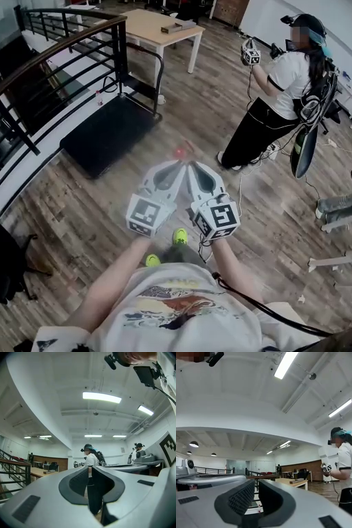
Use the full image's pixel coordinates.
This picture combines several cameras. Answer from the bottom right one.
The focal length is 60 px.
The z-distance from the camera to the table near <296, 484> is four feet.
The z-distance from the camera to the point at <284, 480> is six feet.
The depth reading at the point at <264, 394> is seven feet.
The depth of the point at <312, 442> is nine feet.
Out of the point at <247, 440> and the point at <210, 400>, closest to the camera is the point at <210, 400>.
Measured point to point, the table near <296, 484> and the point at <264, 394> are ten feet apart.
